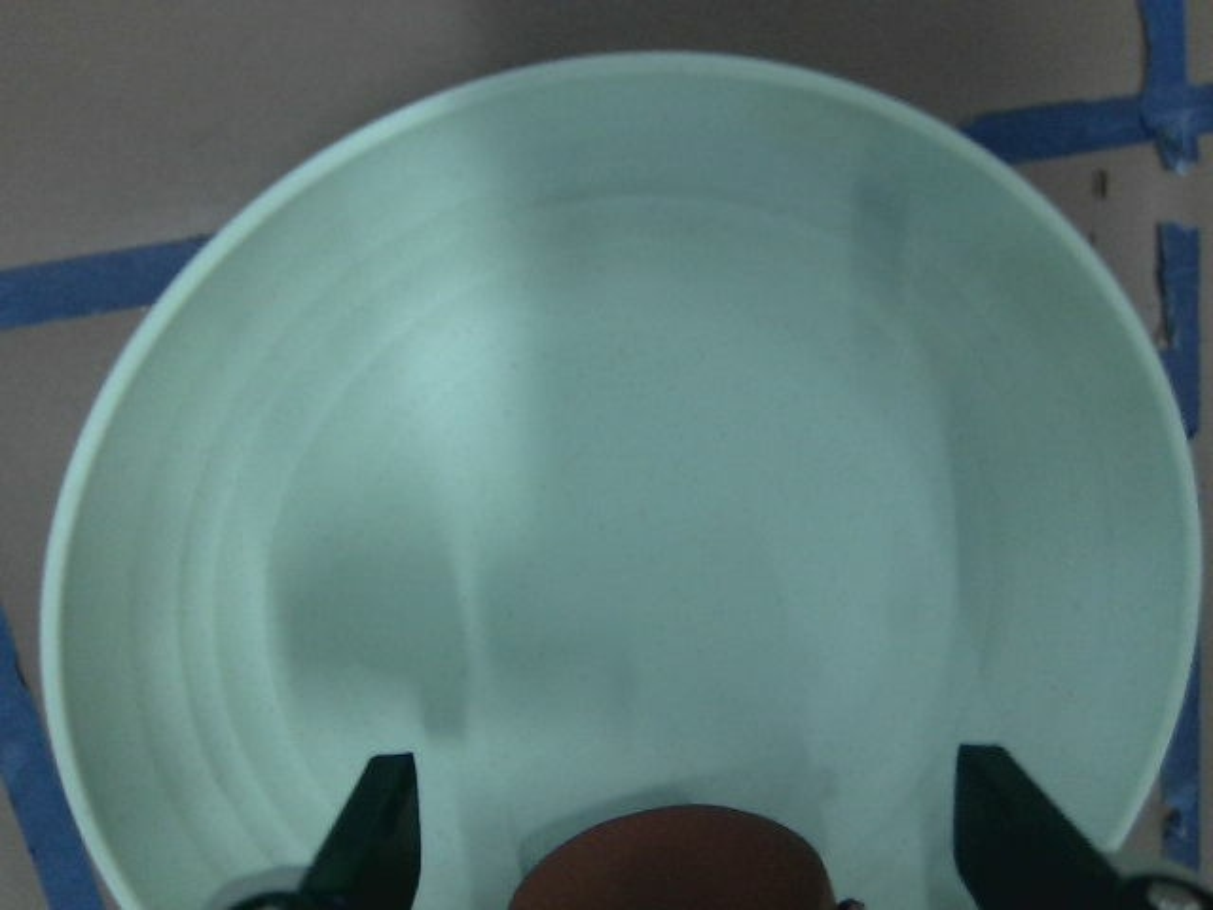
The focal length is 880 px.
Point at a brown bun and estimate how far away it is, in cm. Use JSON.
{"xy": [671, 867], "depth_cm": 16.7}
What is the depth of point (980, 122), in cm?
16.6
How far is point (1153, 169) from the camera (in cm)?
17.2
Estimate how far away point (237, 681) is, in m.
0.159
